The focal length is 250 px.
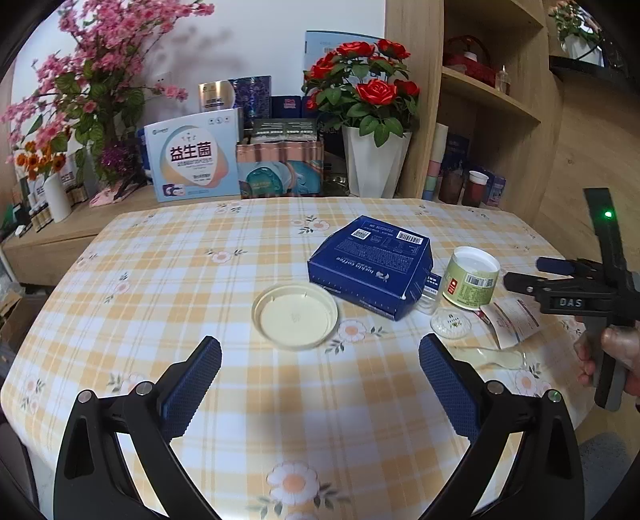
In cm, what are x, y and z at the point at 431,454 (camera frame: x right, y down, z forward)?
(9.5, 15.8, 14.5)

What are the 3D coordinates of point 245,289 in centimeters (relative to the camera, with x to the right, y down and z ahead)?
(-9.1, 3.0, 29.7)

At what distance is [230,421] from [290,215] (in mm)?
374

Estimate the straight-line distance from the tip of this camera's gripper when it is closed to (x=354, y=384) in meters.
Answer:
0.109

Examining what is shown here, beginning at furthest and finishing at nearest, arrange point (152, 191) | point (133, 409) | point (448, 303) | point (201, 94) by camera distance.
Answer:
point (152, 191), point (201, 94), point (448, 303), point (133, 409)

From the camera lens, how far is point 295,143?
1.578 ft

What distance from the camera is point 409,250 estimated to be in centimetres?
31.0

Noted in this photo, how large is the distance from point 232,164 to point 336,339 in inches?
20.32

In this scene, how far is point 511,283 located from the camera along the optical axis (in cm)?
18.7

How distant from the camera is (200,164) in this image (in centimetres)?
54.9

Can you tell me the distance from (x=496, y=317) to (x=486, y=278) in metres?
0.054

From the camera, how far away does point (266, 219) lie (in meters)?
0.446

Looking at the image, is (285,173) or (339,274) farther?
(285,173)

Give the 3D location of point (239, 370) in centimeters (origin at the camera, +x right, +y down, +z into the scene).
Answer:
(-7.4, 9.9, 20.9)

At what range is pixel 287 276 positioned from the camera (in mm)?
322

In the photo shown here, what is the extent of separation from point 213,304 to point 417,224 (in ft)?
1.309

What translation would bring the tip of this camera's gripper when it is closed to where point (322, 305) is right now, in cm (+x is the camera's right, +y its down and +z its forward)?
(0.5, 1.1, 15.3)

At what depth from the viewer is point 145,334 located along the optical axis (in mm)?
225

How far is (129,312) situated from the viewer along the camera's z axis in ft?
0.808

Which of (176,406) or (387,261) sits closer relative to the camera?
(176,406)

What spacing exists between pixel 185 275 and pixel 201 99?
559 mm

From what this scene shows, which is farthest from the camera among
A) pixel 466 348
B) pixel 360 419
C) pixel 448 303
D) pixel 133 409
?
pixel 448 303

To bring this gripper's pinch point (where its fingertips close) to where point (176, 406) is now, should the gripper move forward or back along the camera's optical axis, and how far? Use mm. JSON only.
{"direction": "back", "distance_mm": 68}

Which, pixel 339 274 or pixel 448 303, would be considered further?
pixel 448 303

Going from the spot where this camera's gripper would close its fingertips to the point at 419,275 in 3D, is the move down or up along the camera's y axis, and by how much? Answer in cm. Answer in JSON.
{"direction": "up", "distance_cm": 2.3}

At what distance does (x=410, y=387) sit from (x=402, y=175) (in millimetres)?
573

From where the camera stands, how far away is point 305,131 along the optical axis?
596 mm
